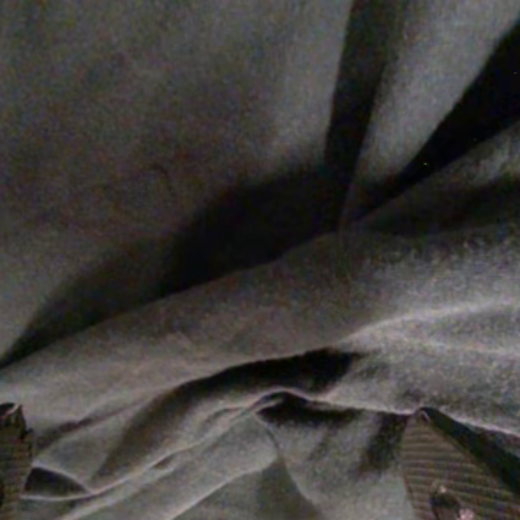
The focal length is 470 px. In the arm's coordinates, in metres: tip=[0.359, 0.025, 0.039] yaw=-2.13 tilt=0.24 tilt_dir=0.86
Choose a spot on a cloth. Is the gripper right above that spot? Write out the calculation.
Cloth: pixel (227, 228)
Going straight down, the gripper lands at: (240, 357)
Error right in the picture ~ -0.008 m
Error up in the picture ~ 0.027 m
Picture right, in the arm's axes = (cos(yaw), sin(yaw)) = (cos(-2.13), sin(-2.13)) = (-0.531, -0.848)
Picture up, in the arm's axes = (-sin(yaw), cos(yaw)) = (0.848, -0.531)
Move = error right * picture right + error up * picture up = -0.008 * (-0.531, -0.848) + 0.027 * (0.848, -0.531) = (0.027, -0.008) m
Target = tip + move = (0.359, 0.025) + (0.027, -0.008) = (0.386, 0.017) m
Distance to move = sqrt(0.027**2 + (-0.008)**2) = 0.028 m
Lined up (within 0.02 m)? 0.028 >= 0.02, so no
